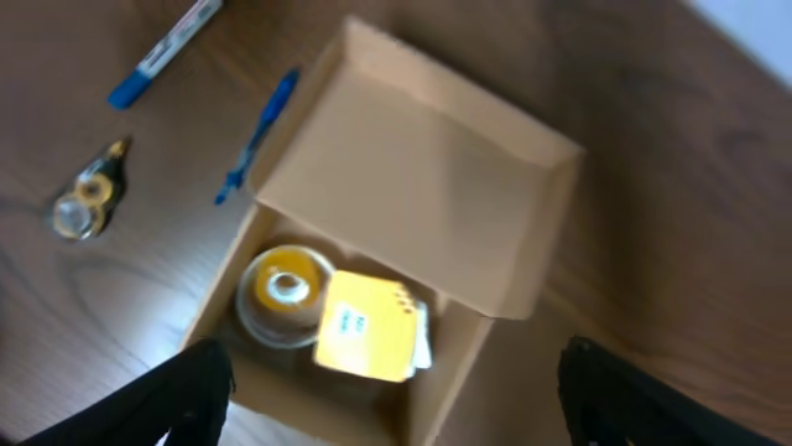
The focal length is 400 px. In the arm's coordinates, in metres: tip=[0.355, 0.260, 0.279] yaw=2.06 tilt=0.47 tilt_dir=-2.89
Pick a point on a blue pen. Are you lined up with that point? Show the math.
Blue pen: at (265, 118)
Going straight down, the gripper lands at: (356, 266)
Gap right in the picture ≈ -0.085 m
Gap up in the picture ≈ 0.136 m
Picture right, in the arm's axes = (cos(yaw), sin(yaw)) = (cos(2.06), sin(2.06)) = (-0.470, 0.883)
Picture up, in the arm's axes = (-sin(yaw), cos(yaw)) = (-0.883, -0.470)
Move = gap right * picture right + gap up * picture up = -0.085 * (-0.470, 0.883) + 0.136 * (-0.883, -0.470) = (-0.080, -0.139) m
Target = tip + move = (0.355, 0.260) + (-0.080, -0.139) = (0.275, 0.121) m
Distance to move = sqrt((-0.080)^2 + (-0.139)^2) = 0.160 m
Lined up (within 0.02 m)? 0.160 >= 0.02, so no
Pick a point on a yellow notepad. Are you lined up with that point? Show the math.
Yellow notepad: at (369, 317)
Going straight down, the gripper lands at: (356, 266)
Gap right in the picture ≈ 0.009 m
Gap up in the picture ≈ -0.039 m
Picture right, in the arm's axes = (cos(yaw), sin(yaw)) = (cos(2.06), sin(2.06)) = (-0.470, 0.883)
Picture up, in the arm's axes = (-sin(yaw), cos(yaw)) = (-0.883, -0.470)
Move = gap right * picture right + gap up * picture up = 0.009 * (-0.470, 0.883) + (-0.039) * (-0.883, -0.470) = (0.030, 0.026) m
Target = tip + move = (0.355, 0.260) + (0.030, 0.026) = (0.385, 0.286) m
Distance to move = sqrt(0.030^2 + 0.026^2) = 0.040 m
Lined up (within 0.02 m)? 0.040 >= 0.02, so no
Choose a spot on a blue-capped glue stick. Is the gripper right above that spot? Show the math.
Blue-capped glue stick: at (125, 98)
Going straight down, the gripper lands at: (356, 266)
Gap right in the picture ≈ -0.205 m
Gap up in the picture ≈ 0.147 m
Picture right, in the arm's axes = (cos(yaw), sin(yaw)) = (cos(2.06), sin(2.06)) = (-0.470, 0.883)
Picture up, in the arm's axes = (-sin(yaw), cos(yaw)) = (-0.883, -0.470)
Move = gap right * picture right + gap up * picture up = -0.205 * (-0.470, 0.883) + 0.147 * (-0.883, -0.470) = (-0.033, -0.250) m
Target = tip + move = (0.355, 0.260) + (-0.033, -0.250) = (0.322, 0.010) m
Distance to move = sqrt((-0.033)^2 + (-0.250)^2) = 0.252 m
Lined up (within 0.02 m)? 0.252 >= 0.02, so no
